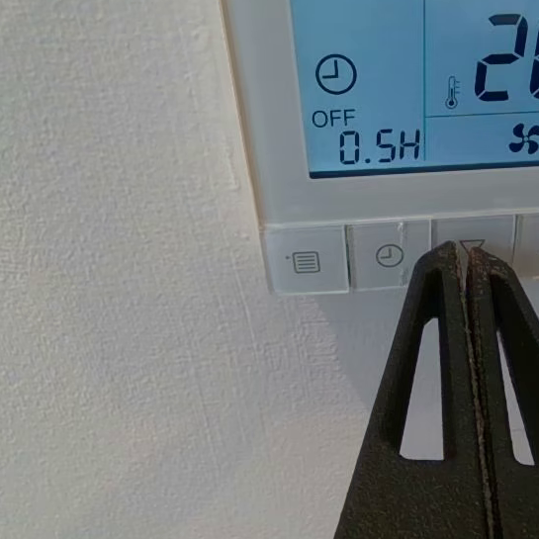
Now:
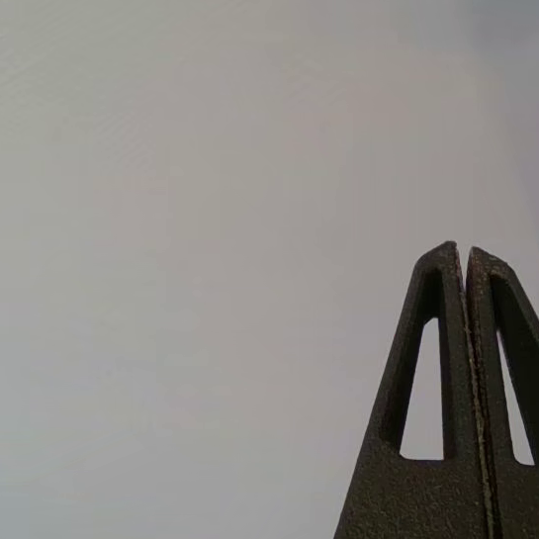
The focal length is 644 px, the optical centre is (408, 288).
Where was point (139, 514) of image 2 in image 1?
out of view
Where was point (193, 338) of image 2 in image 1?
out of view
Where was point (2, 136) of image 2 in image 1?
out of view
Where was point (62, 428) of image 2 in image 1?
out of view
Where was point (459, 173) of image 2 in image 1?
out of view
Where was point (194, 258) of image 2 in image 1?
out of view
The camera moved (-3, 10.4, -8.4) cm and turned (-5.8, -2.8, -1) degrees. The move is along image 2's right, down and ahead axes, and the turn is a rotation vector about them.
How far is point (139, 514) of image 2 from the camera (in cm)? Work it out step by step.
In image 1: out of view, so can't triangulate
Depth by eye ≈ 39.7 cm
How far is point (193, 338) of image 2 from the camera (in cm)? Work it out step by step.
In image 1: out of view, so can't triangulate
Depth by eye ≈ 31.3 cm
